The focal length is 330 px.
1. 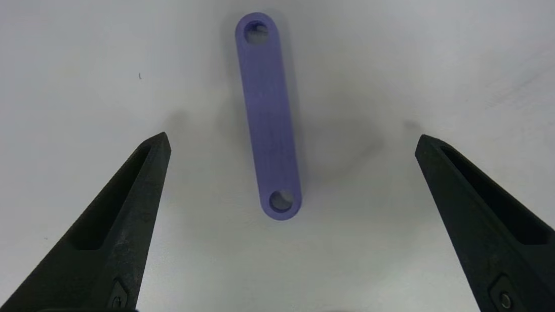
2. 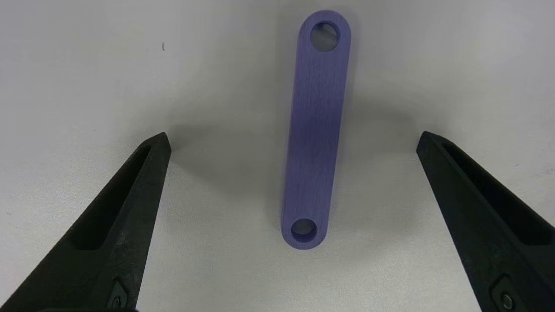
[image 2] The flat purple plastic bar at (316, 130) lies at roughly 118 millimetres from the camera.
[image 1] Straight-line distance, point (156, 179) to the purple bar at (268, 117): 53 millimetres.
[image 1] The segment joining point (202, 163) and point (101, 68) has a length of 67 millimetres.
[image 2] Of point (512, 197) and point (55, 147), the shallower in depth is point (512, 197).
